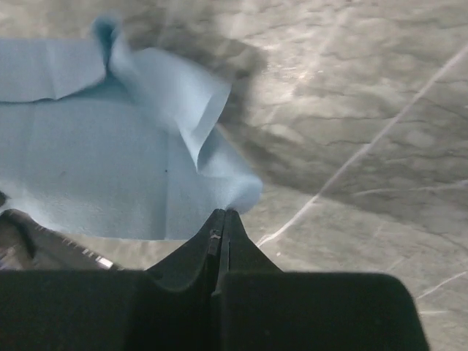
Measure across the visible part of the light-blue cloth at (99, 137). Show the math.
Real size: about 8.2 cm
Edge pixels: (51, 228), (148, 48)
Size in the image = sqrt((148 - 51)^2 + (228 - 48)^2) = 204 px
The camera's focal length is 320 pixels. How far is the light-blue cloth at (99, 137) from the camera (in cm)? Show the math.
Distance = focal length * real size / size in the image = 320 * 8.2 / 204 = 12.9 cm
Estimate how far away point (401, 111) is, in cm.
12.3
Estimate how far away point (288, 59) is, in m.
0.131
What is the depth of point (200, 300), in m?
0.046
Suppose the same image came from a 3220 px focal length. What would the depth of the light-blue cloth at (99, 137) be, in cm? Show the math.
Distance = focal length * real size / size in the image = 3220 * 8.2 / 204 = 129.4 cm
